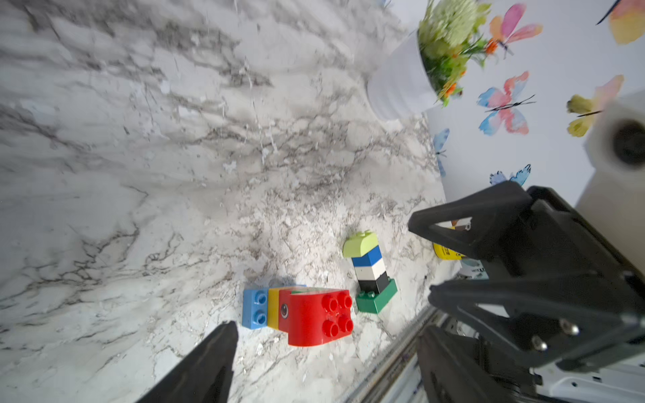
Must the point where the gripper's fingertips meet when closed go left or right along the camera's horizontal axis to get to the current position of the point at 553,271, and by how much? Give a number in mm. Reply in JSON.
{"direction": "right", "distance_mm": 140}

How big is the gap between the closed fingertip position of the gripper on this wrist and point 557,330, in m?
0.13

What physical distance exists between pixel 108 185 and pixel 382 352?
15.02 inches

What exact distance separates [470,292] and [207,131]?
0.825ft

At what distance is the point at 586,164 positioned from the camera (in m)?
0.52

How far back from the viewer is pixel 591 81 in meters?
0.50

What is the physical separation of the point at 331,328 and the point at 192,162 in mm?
182

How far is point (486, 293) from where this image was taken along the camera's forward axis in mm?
135

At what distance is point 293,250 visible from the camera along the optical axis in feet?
0.88

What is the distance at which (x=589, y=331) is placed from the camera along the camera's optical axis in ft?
0.37

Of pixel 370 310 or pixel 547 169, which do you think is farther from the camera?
pixel 547 169

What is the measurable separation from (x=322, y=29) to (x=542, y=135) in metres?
0.59

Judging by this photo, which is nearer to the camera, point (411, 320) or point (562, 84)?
point (411, 320)

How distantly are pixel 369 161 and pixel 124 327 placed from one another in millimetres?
376

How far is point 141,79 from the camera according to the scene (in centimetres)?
19.3

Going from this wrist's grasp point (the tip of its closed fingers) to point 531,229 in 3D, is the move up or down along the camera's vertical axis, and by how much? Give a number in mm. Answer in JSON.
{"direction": "up", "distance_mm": 35}

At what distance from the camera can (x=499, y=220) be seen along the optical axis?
6.39 inches

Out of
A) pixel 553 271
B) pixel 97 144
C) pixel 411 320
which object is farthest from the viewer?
pixel 411 320

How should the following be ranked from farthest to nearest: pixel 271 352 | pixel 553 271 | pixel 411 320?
pixel 411 320, pixel 271 352, pixel 553 271

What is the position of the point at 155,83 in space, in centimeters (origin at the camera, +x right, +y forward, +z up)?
(-15.0, 19.9, 10.1)

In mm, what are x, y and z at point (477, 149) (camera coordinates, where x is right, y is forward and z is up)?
(450, 668, 154)

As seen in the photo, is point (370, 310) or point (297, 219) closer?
point (297, 219)

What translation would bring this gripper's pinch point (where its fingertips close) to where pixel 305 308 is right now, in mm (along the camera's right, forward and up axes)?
(-15, 72, -21)

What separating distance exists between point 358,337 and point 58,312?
0.986 ft

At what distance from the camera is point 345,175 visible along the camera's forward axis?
36.1cm

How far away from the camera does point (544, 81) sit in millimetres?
555

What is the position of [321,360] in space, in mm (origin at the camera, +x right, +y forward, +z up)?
(-5, 270, -173)
